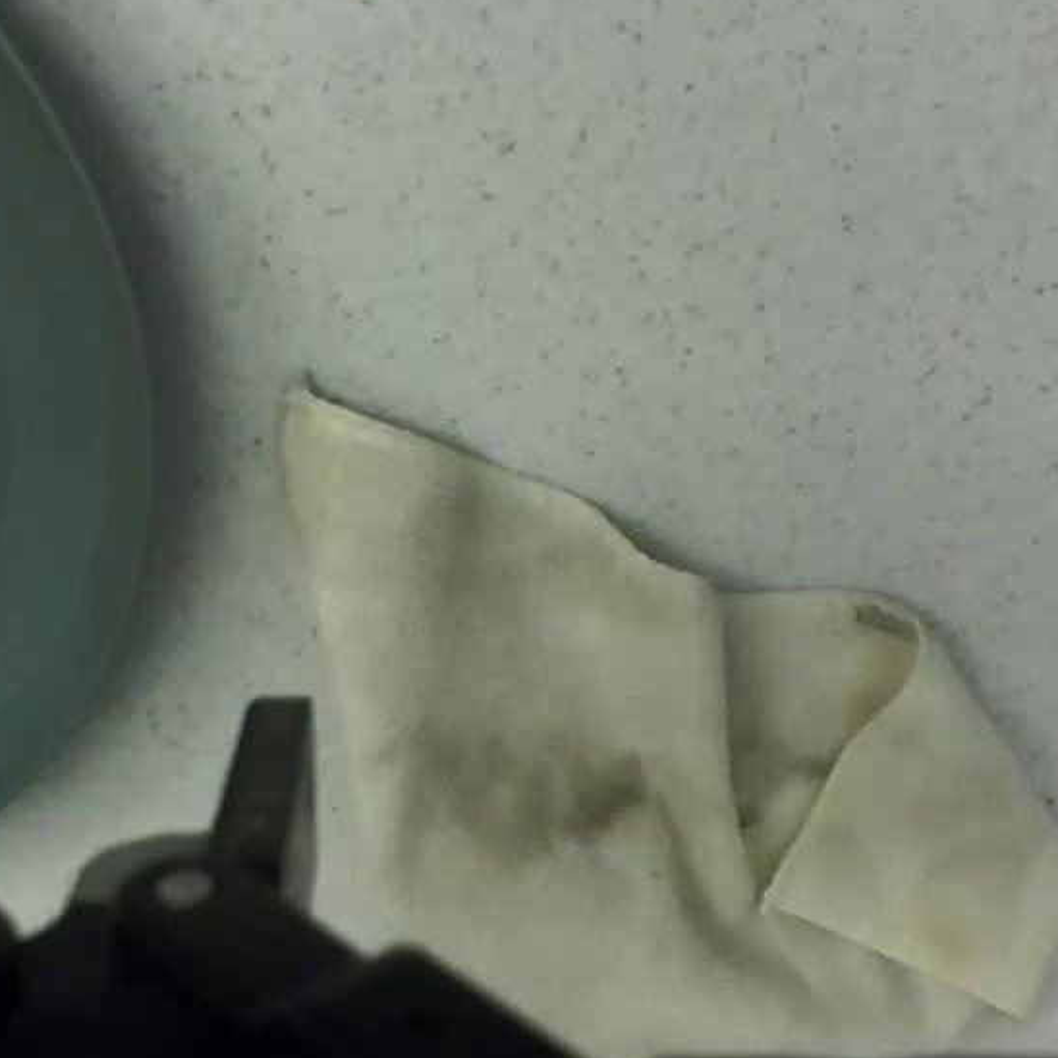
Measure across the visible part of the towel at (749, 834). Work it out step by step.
True size ≈ 19.8 cm
Edges: (337, 686), (1055, 944)
Size in the image = √((1055 - 337)² + (944 - 686)²) = 763 px
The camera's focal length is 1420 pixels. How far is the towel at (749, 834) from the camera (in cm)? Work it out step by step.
Depth = focal length × true size / size in the image = 1420 × 19.8 / 763 = 36.8 cm
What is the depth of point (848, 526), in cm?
32.1
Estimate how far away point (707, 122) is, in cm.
28.3
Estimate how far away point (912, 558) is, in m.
0.324
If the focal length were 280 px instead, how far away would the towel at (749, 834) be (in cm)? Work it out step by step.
Depth = focal length × true size / size in the image = 280 × 19.8 / 763 = 7.3 cm
